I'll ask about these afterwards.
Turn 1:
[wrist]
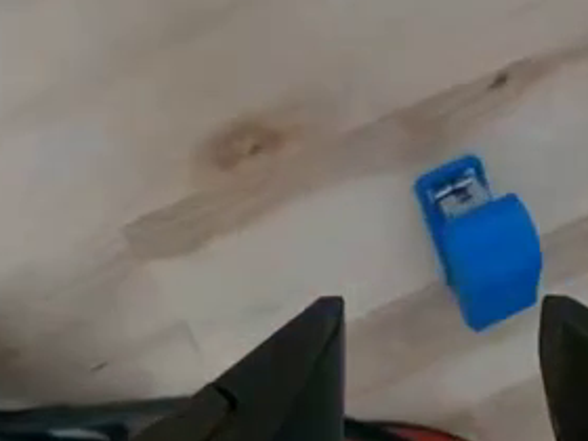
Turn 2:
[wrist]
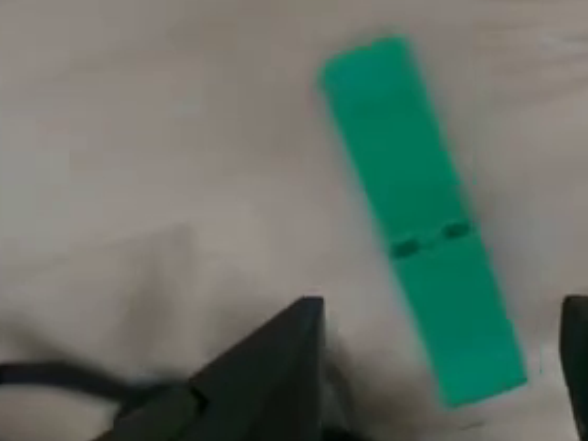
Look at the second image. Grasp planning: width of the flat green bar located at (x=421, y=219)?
0.018 meters.
